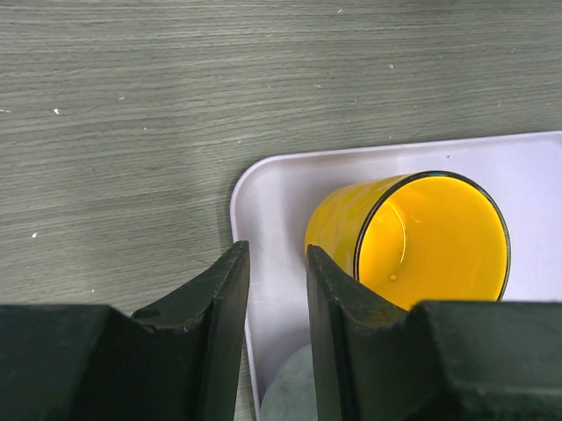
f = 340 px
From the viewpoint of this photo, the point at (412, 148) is 25 centimeters away.
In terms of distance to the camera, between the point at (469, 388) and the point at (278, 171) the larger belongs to the point at (278, 171).
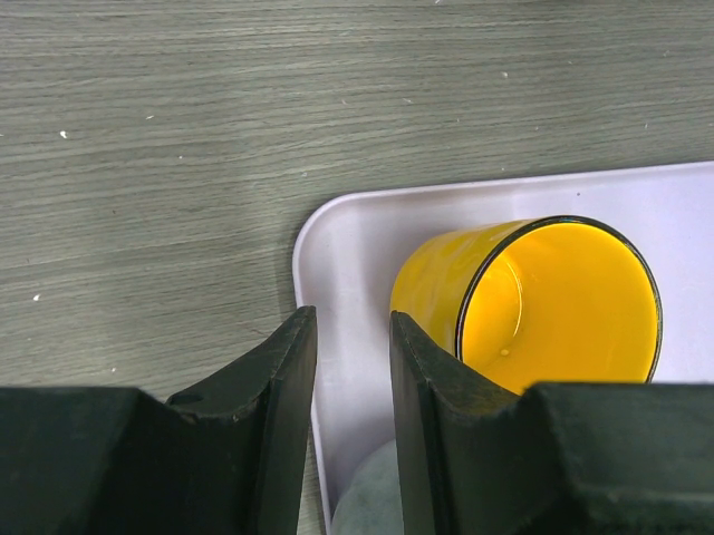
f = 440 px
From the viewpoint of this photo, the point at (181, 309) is 21 centimeters away.
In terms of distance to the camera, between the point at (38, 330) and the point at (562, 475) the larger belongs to the point at (38, 330).
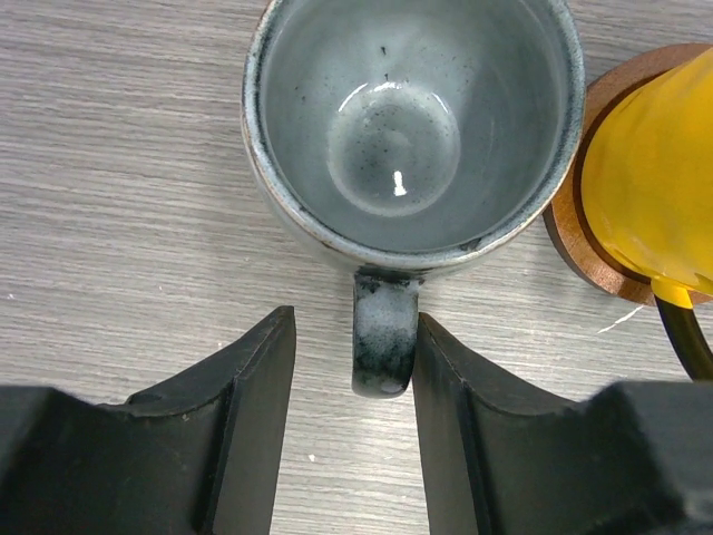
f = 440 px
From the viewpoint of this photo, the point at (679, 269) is 14 centimeters away.
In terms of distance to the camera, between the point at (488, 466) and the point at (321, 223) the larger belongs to the point at (321, 223).
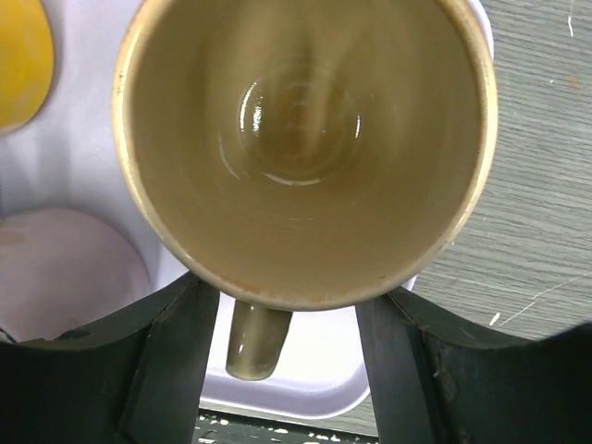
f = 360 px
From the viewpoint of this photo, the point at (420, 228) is 9 centimeters away.
